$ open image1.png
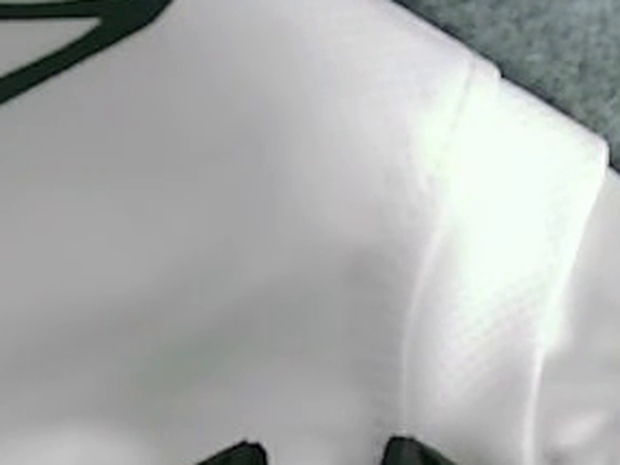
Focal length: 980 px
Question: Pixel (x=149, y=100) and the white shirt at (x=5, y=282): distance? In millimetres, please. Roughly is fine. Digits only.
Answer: 31

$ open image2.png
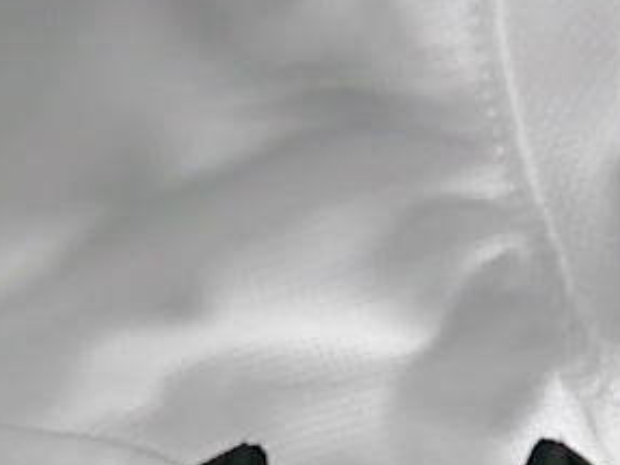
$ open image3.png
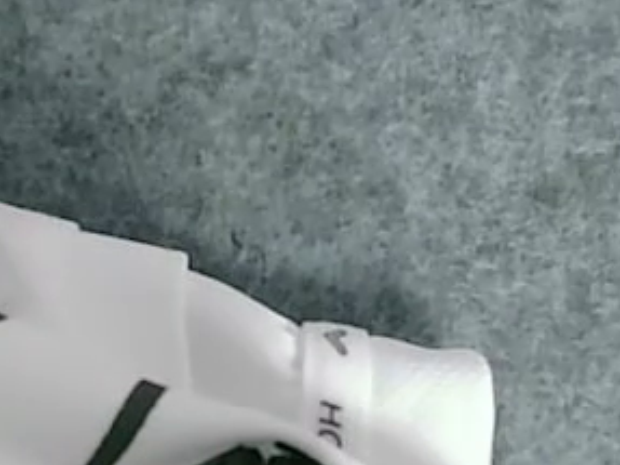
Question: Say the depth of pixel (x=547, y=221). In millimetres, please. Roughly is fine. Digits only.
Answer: 163

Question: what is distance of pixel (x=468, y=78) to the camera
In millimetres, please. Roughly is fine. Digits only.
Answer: 163

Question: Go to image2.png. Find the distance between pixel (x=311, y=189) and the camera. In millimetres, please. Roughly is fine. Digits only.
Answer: 152

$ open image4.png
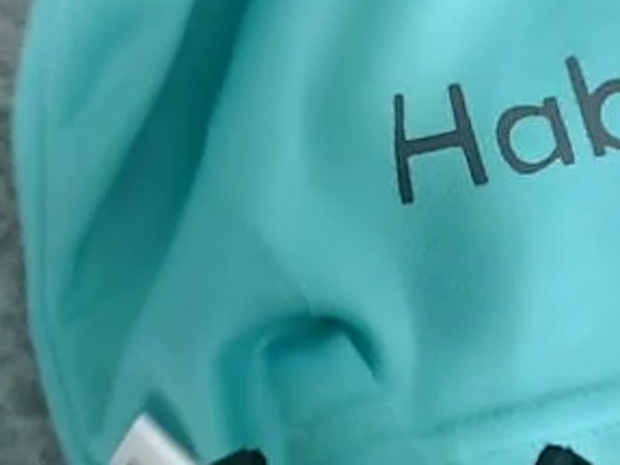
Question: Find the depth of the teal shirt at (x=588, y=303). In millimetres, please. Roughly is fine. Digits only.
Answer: 161

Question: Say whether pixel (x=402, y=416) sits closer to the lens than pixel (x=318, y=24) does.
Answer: Yes

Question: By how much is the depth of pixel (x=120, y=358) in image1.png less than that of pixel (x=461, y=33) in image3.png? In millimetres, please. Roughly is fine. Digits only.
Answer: 30

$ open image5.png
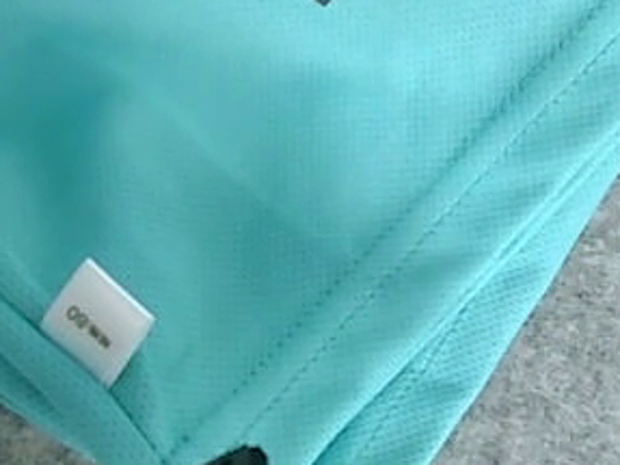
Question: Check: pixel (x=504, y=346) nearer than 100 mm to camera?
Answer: No

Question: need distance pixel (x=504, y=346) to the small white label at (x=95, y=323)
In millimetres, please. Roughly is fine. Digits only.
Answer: 72

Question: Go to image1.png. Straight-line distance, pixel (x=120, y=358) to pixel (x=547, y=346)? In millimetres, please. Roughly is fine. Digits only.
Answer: 57

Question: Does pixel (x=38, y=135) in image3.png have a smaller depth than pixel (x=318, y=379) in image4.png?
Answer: No

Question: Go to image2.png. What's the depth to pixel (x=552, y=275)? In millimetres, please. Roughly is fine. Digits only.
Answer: 153

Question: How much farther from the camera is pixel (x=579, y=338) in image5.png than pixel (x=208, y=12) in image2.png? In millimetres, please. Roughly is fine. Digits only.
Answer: 40

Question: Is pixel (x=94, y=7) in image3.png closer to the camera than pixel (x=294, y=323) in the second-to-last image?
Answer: No

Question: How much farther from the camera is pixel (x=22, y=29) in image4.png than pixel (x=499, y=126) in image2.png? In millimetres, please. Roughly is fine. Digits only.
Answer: 34

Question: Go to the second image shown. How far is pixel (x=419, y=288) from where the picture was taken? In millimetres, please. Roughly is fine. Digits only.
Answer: 154

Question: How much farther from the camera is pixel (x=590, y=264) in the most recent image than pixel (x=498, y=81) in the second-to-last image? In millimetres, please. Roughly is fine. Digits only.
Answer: 27

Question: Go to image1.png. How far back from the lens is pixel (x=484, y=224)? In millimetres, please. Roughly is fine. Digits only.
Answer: 127

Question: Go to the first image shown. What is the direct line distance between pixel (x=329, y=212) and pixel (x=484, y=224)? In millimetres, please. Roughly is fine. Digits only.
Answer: 21

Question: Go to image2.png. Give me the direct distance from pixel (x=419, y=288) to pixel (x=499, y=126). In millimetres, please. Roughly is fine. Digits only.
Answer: 28

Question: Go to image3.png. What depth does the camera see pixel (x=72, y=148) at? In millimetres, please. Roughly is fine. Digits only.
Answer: 160

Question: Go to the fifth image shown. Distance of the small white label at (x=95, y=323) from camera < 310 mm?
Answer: Yes

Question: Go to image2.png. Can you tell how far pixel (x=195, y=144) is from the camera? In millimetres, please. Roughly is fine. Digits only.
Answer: 154

